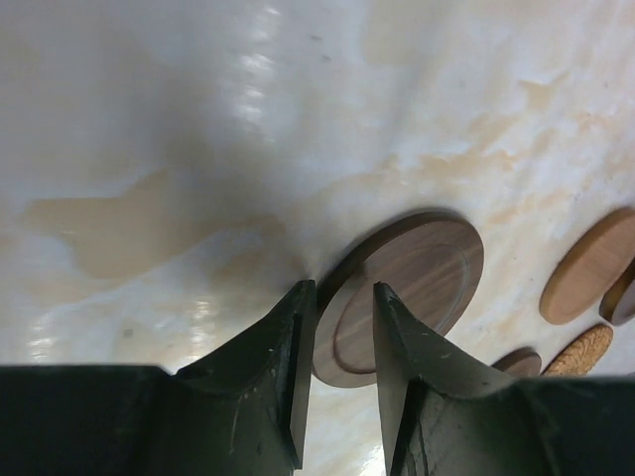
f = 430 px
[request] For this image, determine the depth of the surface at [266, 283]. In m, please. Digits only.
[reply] 0.142
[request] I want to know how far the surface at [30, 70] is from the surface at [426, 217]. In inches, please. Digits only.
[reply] 4.9
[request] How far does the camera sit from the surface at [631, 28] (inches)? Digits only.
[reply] 6.4
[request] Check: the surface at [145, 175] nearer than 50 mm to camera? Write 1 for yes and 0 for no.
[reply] 0
